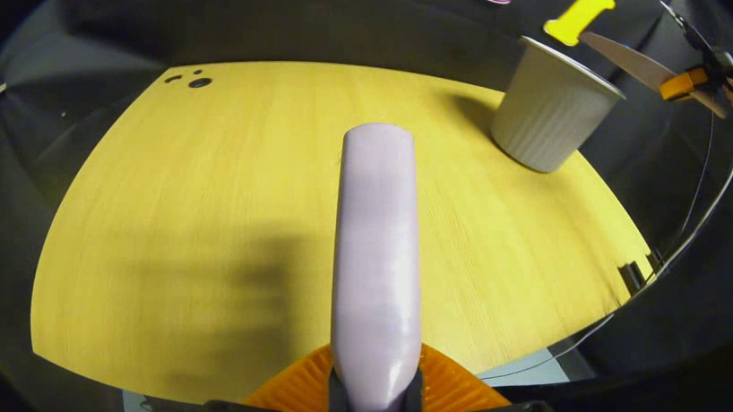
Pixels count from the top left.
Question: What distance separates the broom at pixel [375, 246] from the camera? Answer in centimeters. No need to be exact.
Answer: Roughly 12 centimeters.

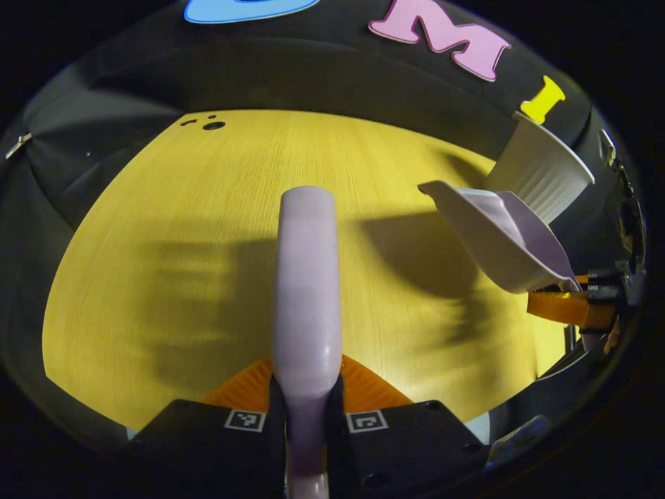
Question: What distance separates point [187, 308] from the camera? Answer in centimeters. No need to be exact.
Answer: Roughly 18 centimeters.

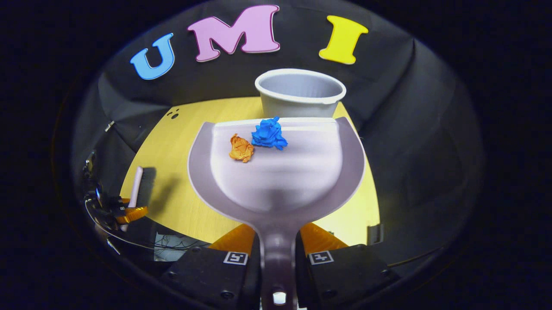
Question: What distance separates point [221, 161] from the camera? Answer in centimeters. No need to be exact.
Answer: Roughly 17 centimeters.

